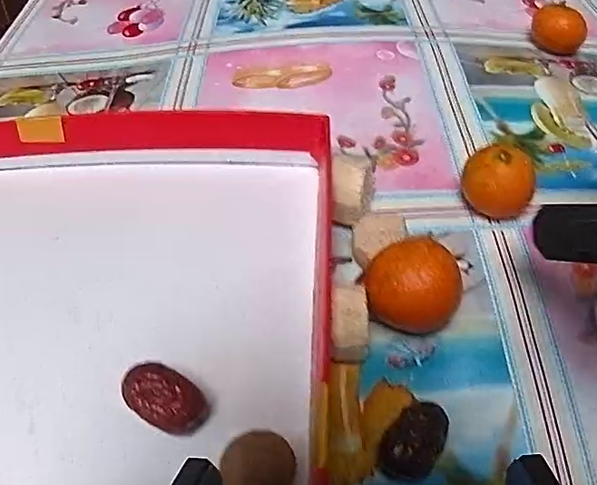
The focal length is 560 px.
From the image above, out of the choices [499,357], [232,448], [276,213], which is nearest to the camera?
[232,448]

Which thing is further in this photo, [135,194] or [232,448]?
[135,194]

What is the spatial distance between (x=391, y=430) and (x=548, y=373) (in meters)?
0.065

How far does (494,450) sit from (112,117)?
0.206m

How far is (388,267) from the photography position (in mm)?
184

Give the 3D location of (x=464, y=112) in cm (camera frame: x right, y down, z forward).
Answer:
(8.4, -7.0, 27.9)

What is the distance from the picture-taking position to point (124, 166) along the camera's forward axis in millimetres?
251

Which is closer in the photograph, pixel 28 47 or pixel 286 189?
pixel 286 189

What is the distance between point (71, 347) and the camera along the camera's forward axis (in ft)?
0.633

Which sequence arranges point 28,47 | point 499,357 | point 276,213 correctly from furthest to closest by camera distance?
point 28,47, point 276,213, point 499,357

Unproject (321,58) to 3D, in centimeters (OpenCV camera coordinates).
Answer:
(1.1, -10.8, 31.5)

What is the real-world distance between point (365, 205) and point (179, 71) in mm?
160

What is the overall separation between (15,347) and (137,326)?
51mm

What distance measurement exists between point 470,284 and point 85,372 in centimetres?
14.8

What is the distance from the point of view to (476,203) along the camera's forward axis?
0.226m

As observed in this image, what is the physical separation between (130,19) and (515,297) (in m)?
0.317

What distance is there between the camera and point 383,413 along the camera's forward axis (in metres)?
0.178

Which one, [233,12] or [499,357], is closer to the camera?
[499,357]

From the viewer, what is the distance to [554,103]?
28.4 cm

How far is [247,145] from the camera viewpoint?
24.3cm

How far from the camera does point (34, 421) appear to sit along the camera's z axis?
0.174m

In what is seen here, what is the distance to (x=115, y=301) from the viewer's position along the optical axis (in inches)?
8.08

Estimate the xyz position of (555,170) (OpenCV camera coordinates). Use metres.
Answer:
(0.123, -0.038, 0.251)
